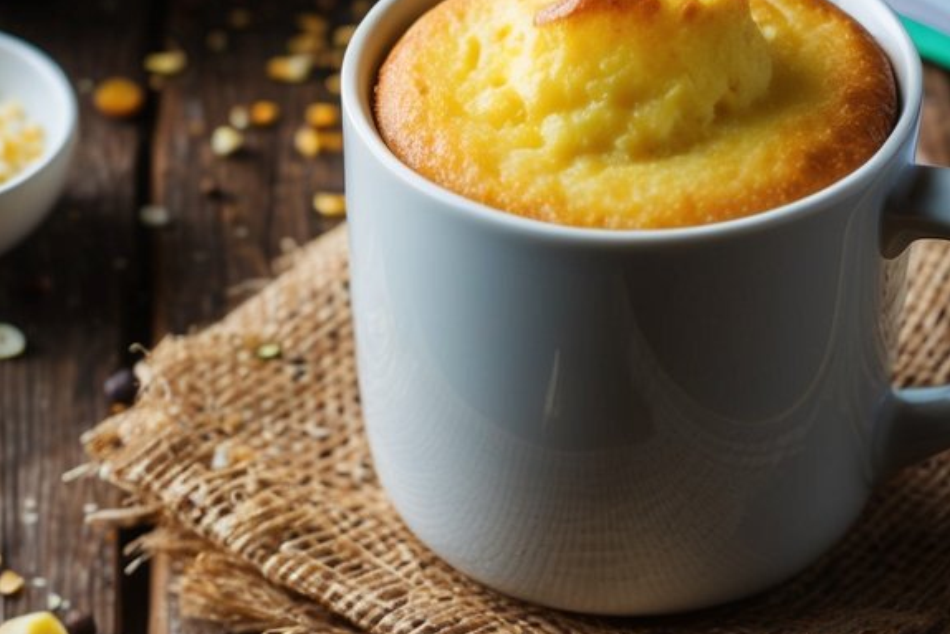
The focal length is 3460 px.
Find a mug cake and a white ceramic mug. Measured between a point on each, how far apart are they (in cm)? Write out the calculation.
Mug cake: at (636, 90), depth ≈ 53.1 cm
White ceramic mug: at (664, 341), depth ≈ 52.3 cm
Difference across the image ≈ 3.8 cm
Depth difference = 53.1 − 52.3 = 0.8 cm
Straight-line distance = √(difference across the image² + depth difference²) = √(3.8² + 0.8²) = 3.9 cm
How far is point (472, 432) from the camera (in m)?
0.542
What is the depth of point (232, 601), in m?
0.564
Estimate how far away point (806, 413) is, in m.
0.540
